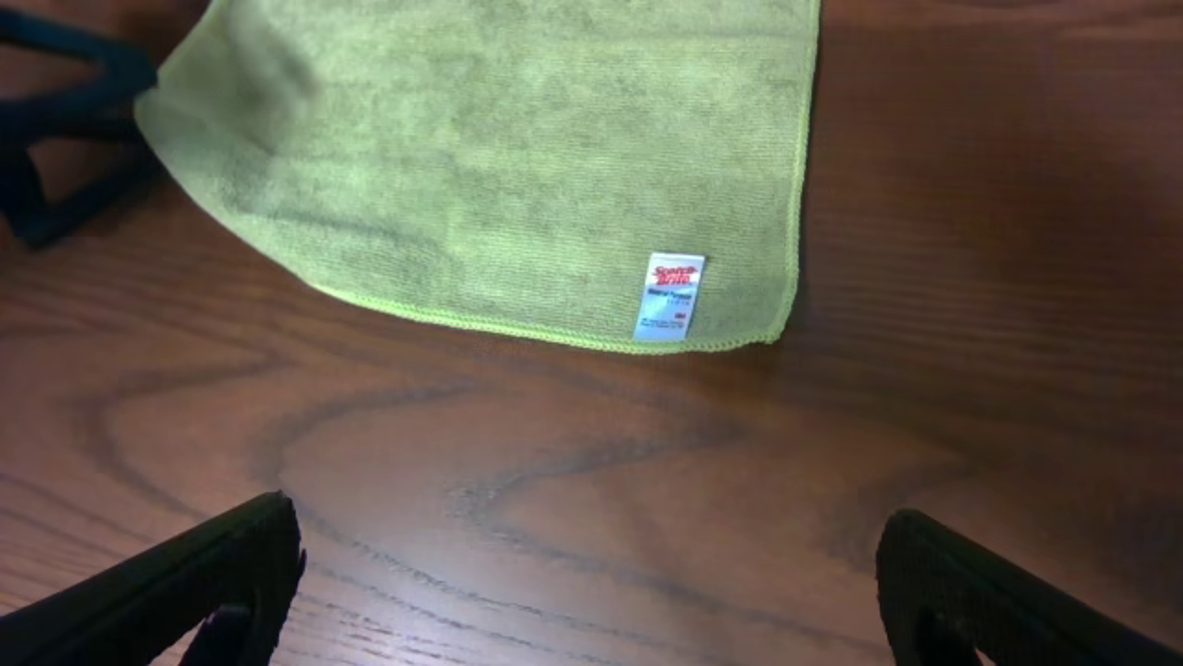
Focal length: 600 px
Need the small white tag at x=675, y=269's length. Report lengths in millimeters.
around 36 millimeters

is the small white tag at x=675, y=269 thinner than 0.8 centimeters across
no

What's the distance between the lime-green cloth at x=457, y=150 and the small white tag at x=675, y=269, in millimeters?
around 112 millimeters

